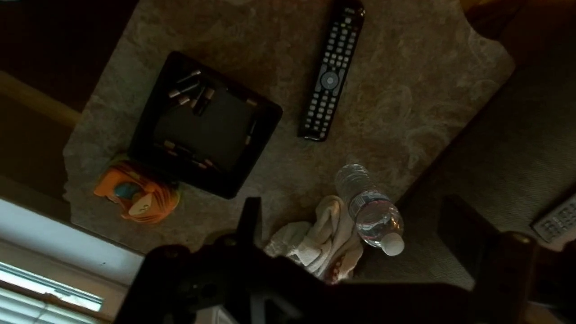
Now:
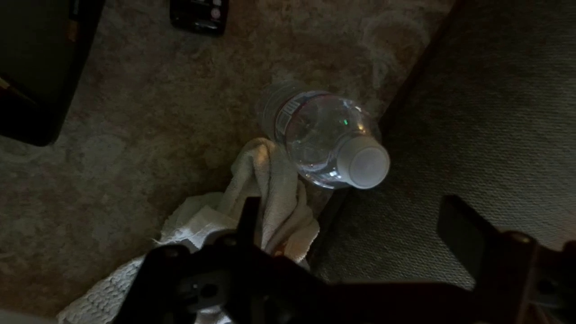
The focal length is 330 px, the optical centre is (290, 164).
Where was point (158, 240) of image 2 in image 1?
[267, 245]
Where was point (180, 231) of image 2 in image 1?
[293, 250]
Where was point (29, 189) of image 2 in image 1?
[207, 211]
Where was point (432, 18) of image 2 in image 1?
[453, 130]
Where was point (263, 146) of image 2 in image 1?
[337, 203]
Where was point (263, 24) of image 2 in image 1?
[346, 133]
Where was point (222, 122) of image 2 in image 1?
[313, 183]
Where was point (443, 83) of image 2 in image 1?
[451, 178]
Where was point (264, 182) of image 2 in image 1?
[335, 224]
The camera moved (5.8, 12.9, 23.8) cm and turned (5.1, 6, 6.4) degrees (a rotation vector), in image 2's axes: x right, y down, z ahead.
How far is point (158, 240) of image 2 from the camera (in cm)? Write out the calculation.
Match in image 1: (267, 245)
Lens distortion: small
With the camera's turn undone = (267, 245) rotated by (-5.1, -6, -6.4) degrees = (242, 282)
Shift in x = 242 - 158 = 84 px
Pixels from centre = 242 - 290 = -48 px
Depth = (focal length * move right - pixels from centre * move ahead) / shift = (330 * 5.8 - (-48) * 23.8) / 84 = (1914 - (-1142.4)) / 84 = 3056.4 / 84 = 36.4 cm
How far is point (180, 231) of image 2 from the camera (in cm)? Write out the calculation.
Match in image 1: (293, 250)
Lens distortion: small
With the camera's turn undone = (293, 250) rotated by (-5.1, -6, -6.4) degrees = (270, 284)
Shift in x = 270 - 180 = 90 px
Pixels from centre = 270 - 290 = -20 px
Depth = (focal length * move right - pixels from centre * move ahead) / shift = (330 * 5.8 - (-20) * 23.8) / 90 = (1914 - (-476)) / 90 = 2390 / 90 = 26.6 cm
